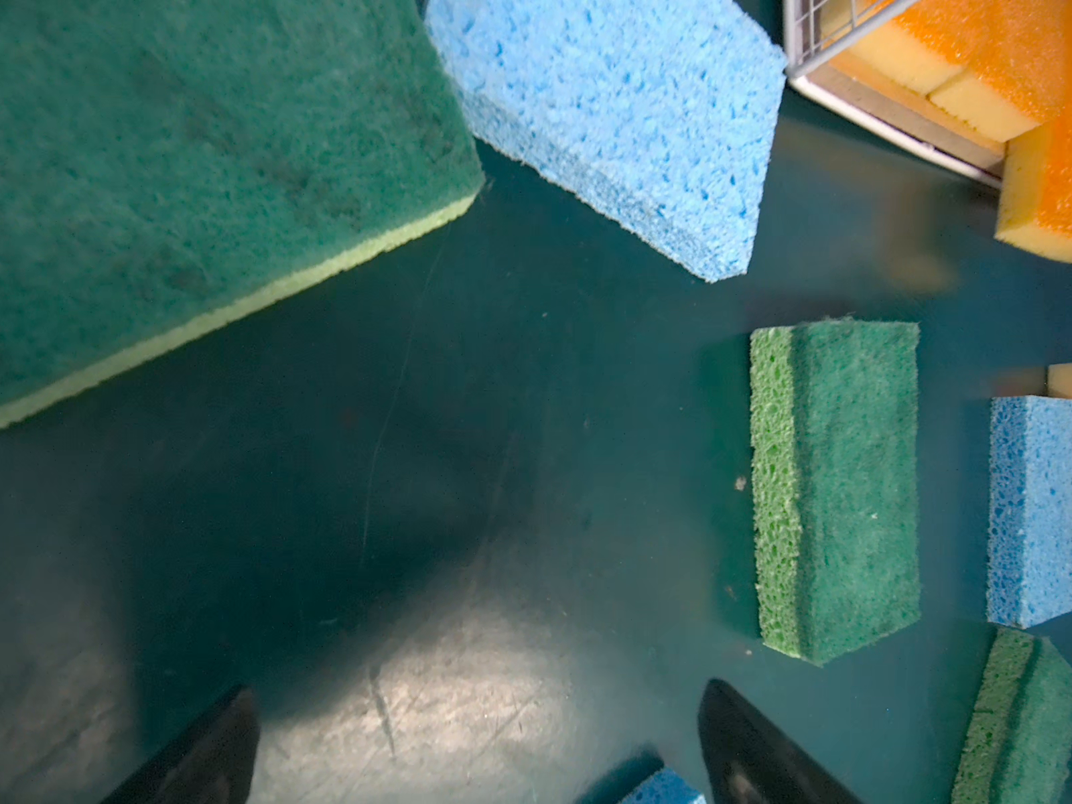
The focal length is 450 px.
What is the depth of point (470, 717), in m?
0.127
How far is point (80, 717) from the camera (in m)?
0.092
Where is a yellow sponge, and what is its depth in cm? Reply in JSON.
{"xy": [1006, 93], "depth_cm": 17.4}
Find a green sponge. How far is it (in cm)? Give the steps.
Pixel: (832, 372)
Edges: (834, 321), (836, 656)
Span in pixels = √((836 − 834)² + (656 − 321)²) = 335 px
Real span ≈ 11.2 cm
Distance = focal length × real span / span in pixels = 450 × 11.2 / 335 = 15.0 cm
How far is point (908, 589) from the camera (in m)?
0.179
